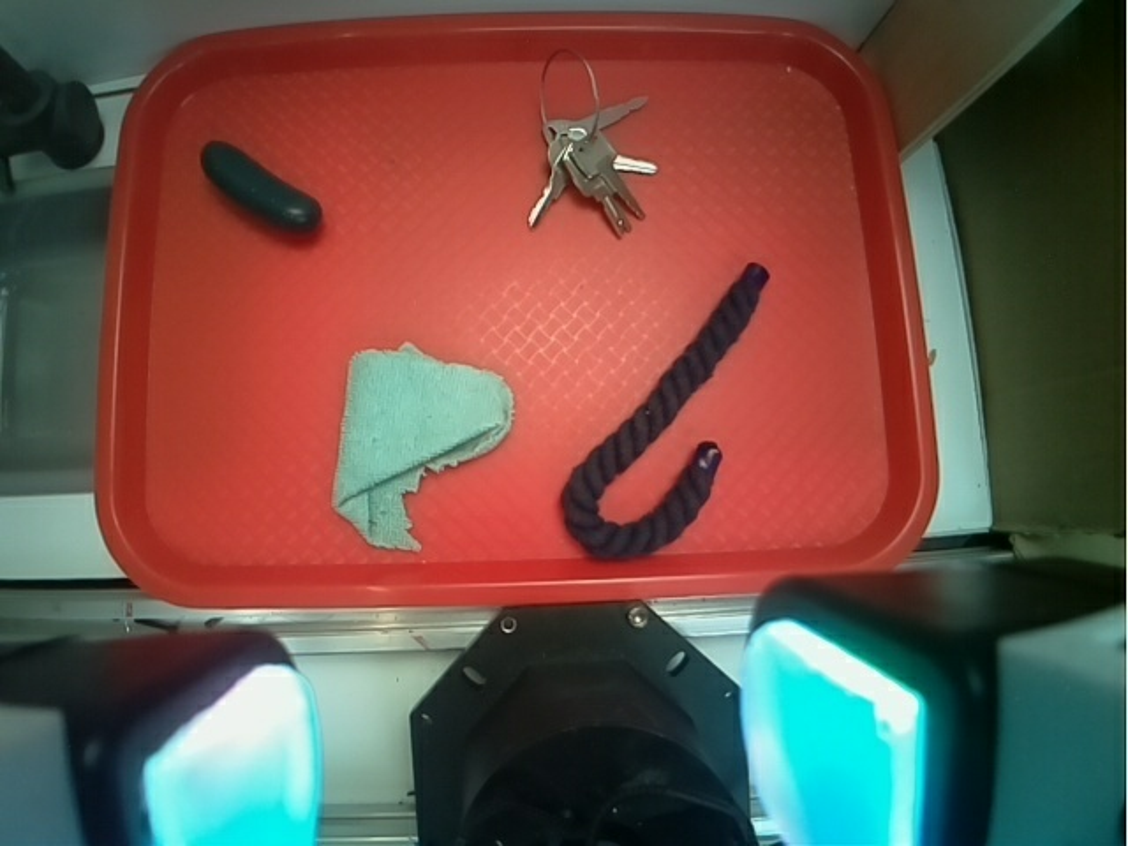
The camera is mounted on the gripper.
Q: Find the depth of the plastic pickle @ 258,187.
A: That's 27.3 centimetres.
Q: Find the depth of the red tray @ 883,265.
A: That's 29.2 centimetres.
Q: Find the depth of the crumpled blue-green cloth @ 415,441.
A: That's 27.2 centimetres.
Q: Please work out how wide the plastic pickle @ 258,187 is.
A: Probably around 2.1 centimetres.
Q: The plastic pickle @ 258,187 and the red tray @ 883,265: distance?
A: 31.6 centimetres
